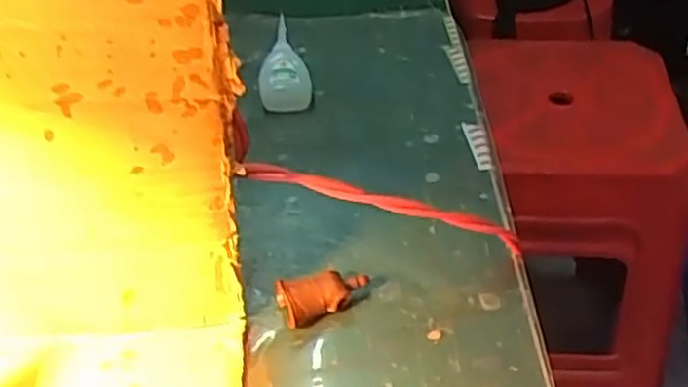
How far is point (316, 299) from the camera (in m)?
0.406
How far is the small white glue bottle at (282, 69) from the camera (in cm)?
57.7
